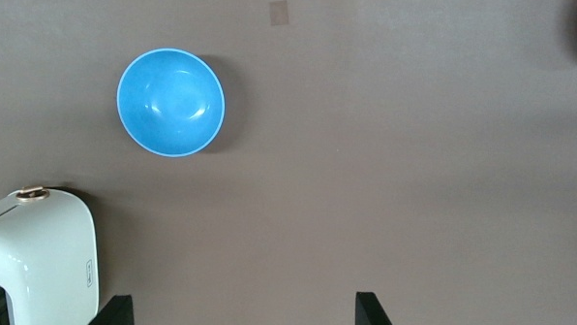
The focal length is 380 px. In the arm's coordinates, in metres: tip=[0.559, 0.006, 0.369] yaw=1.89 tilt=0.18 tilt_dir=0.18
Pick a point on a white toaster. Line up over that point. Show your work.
White toaster: pixel (27, 253)
Spot straight below the gripper: (269, 131)
Offset right in the picture ≈ -0.275 m
Offset up in the picture ≈ -0.109 m
Picture right, in the arm's axes = (cos(yaw), sin(yaw)) = (cos(1.89), sin(1.89)) = (-0.314, 0.949)
Picture up, in the arm's axes = (-sin(yaw), cos(yaw)) = (-0.949, -0.314)
Move = offset right * picture right + offset up * picture up = -0.275 * (-0.314, 0.949) + (-0.109) * (-0.949, -0.314) = (0.190, -0.227) m
Goal = tip + move = (0.559, 0.006) + (0.190, -0.227) = (0.749, -0.221) m
Length of the move = sqrt(0.190^2 + (-0.227)^2) = 0.296 m
Lined up before the move (within 0.02 m)? 0.296 >= 0.02, so no
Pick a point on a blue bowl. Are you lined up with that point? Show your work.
Blue bowl: pixel (168, 93)
Spot straight below the gripper: (269, 131)
Offset right in the picture ≈ -0.136 m
Offset up in the picture ≈ 0.056 m
Picture right, in the arm's axes = (cos(yaw), sin(yaw)) = (cos(1.89), sin(1.89)) = (-0.314, 0.949)
Picture up, in the arm's axes = (-sin(yaw), cos(yaw)) = (-0.949, -0.314)
Move = offset right * picture right + offset up * picture up = -0.136 * (-0.314, 0.949) + 0.056 * (-0.949, -0.314) = (-0.010, -0.147) m
Goal = tip + move = (0.559, 0.006) + (-0.010, -0.147) = (0.549, -0.141) m
Length of the move = sqrt((-0.010)^2 + (-0.147)^2) = 0.147 m
Lined up (within 0.02 m)? 0.147 >= 0.02, so no
